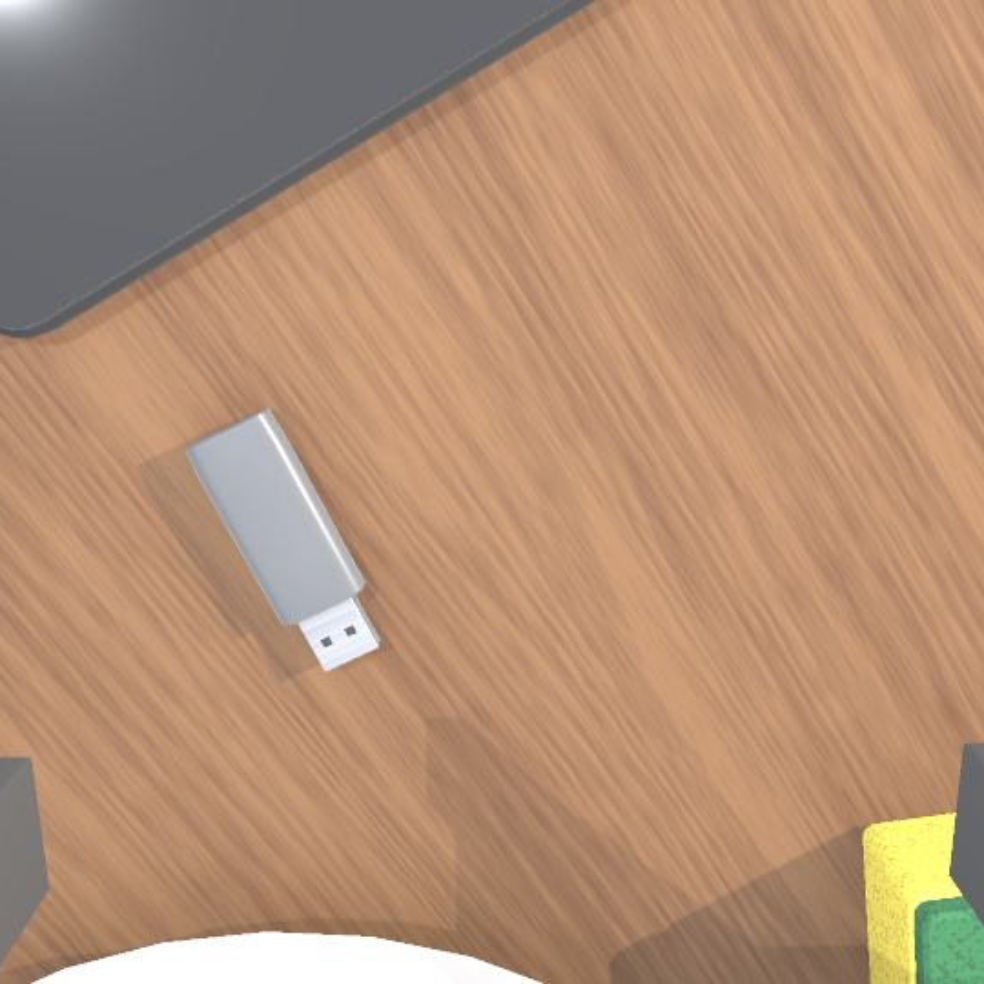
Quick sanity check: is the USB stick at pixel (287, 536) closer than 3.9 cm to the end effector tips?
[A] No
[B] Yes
[A] No
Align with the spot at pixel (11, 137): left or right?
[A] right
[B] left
[B] left
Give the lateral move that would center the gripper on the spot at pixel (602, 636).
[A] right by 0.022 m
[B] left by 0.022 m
[A] right by 0.022 m
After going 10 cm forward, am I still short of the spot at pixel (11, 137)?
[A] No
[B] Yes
[A] No
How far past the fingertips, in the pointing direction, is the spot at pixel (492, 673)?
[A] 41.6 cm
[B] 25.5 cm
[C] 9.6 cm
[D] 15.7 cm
[C] 9.6 cm
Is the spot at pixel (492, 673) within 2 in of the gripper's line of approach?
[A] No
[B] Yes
[B] Yes
